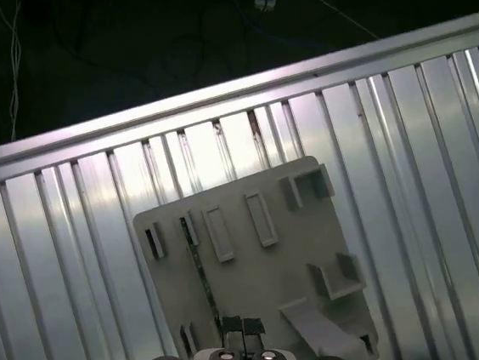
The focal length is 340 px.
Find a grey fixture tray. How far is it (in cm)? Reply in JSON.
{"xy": [264, 234], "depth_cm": 34.7}
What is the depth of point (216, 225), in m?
0.34
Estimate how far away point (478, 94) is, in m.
0.38
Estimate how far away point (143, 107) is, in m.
0.36
